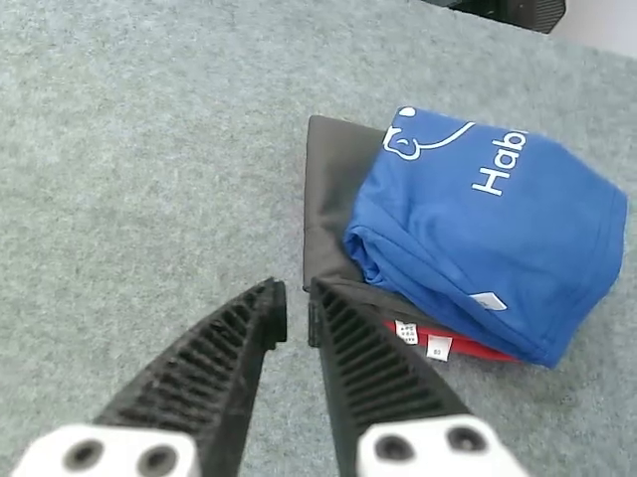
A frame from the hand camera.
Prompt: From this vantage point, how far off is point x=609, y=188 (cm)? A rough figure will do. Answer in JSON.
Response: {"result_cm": 29}

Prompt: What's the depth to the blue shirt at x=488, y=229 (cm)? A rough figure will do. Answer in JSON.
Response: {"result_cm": 28}

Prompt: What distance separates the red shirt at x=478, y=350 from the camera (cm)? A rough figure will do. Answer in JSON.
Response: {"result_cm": 30}

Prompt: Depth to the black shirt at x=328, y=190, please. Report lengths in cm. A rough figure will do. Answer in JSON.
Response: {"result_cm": 31}

